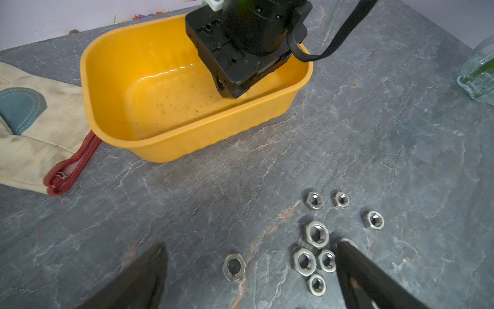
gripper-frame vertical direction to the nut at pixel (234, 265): down
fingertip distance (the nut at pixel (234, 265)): 9.9 cm
